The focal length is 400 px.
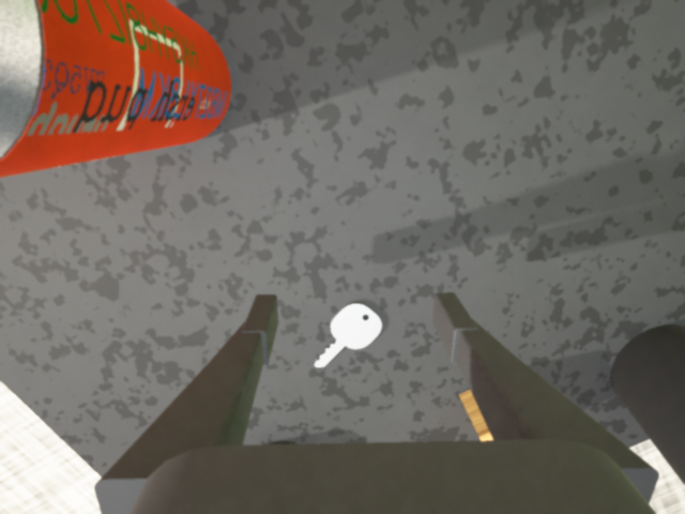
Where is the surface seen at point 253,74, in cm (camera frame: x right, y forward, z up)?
(-4.0, 17.8, 8.2)

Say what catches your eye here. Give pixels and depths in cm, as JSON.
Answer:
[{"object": "can", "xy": [103, 80], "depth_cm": 7.6}, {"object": "key", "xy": [351, 330], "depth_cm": 22.0}]

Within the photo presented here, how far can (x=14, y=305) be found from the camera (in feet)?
0.689

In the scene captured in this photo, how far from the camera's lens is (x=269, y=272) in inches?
8.27

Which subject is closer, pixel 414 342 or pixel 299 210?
pixel 299 210

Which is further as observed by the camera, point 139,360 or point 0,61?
point 139,360

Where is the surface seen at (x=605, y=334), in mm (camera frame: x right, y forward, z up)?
(153, 232, -45)

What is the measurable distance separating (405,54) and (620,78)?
0.336ft

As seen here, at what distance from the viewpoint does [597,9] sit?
0.576ft

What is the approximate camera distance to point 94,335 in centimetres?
21.8

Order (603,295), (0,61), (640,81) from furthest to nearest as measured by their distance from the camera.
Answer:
(603,295), (640,81), (0,61)

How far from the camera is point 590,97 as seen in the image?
18.8cm

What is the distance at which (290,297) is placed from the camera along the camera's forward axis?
215 millimetres

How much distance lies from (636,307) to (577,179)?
3.46 inches

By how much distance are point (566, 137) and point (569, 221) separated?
0.043 metres

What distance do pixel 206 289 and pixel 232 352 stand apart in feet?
0.296

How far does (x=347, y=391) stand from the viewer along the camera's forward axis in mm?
237

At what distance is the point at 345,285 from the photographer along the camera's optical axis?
0.214 metres
